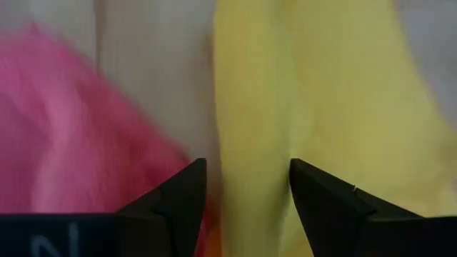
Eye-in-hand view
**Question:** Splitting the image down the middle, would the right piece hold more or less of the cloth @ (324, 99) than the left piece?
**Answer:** more

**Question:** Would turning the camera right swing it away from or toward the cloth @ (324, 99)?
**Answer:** toward

